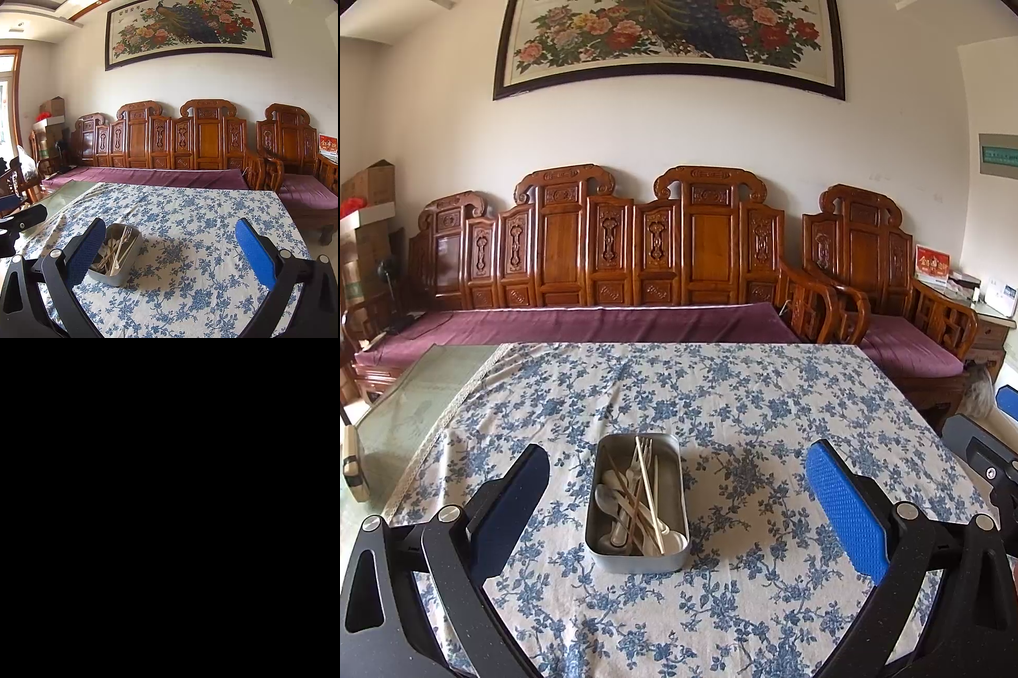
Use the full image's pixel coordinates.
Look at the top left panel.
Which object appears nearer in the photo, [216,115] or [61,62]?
[216,115]

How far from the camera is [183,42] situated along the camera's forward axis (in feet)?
4.03

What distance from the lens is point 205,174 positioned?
129.8 cm

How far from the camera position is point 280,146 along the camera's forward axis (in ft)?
3.94

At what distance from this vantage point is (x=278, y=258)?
0.203 ft

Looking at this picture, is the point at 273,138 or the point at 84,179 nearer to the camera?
the point at 273,138

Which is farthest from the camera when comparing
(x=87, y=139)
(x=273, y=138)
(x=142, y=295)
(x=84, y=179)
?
(x=87, y=139)

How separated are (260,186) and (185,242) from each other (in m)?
0.61

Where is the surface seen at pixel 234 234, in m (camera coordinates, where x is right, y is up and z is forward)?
(0.224, -0.221, 0.487)

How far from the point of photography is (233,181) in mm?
1117

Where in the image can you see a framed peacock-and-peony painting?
(186, 28)

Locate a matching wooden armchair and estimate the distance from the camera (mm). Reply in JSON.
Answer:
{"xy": [301, 156], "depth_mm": 1131}

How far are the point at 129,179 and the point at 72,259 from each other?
1.27m

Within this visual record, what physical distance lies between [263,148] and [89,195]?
141.6 cm

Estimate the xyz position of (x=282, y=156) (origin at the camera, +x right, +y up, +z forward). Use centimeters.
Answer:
(104.7, 12.5, 120.1)

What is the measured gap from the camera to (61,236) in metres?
0.49

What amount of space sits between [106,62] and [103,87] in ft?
1.07

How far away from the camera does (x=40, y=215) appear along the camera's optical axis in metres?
0.12

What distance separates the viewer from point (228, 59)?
1203mm
